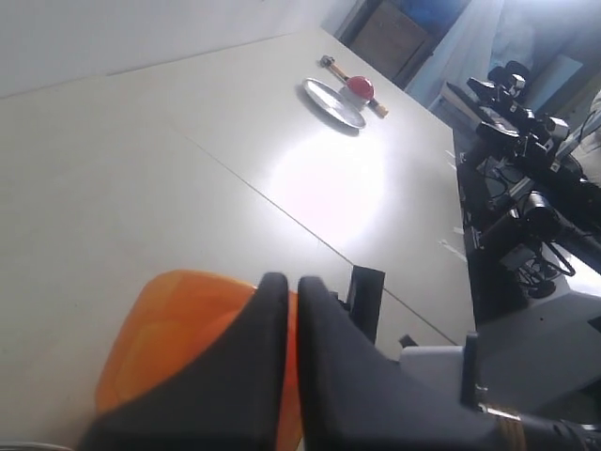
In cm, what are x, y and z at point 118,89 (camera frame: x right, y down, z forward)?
(-25.0, -16.0, 64.9)

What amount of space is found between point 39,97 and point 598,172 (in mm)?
1070

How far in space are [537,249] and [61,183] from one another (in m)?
0.821

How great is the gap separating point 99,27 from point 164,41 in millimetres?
178

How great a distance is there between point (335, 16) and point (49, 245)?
1.557m

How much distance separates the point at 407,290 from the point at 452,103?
1715 millimetres

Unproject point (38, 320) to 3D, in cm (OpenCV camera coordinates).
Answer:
(-19.9, 8.9, 35.9)

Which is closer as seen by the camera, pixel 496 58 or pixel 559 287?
pixel 559 287

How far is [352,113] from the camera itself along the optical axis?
1131mm

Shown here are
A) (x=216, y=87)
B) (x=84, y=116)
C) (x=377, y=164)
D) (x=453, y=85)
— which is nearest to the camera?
(x=84, y=116)

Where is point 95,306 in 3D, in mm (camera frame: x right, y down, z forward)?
(-172, 86, 395)

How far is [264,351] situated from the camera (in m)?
0.079

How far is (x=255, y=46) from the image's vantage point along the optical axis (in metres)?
1.115

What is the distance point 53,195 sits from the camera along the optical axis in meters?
0.453

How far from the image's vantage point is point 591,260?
0.877m

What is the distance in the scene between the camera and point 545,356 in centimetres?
100.9

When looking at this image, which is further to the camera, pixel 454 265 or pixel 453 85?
pixel 453 85

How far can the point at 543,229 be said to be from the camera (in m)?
0.866

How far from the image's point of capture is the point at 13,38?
0.475 metres

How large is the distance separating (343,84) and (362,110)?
11.5 centimetres

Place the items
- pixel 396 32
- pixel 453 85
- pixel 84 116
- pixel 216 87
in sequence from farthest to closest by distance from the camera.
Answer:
pixel 396 32, pixel 453 85, pixel 216 87, pixel 84 116

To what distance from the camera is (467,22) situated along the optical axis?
2450 millimetres

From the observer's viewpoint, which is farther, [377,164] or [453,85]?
[453,85]
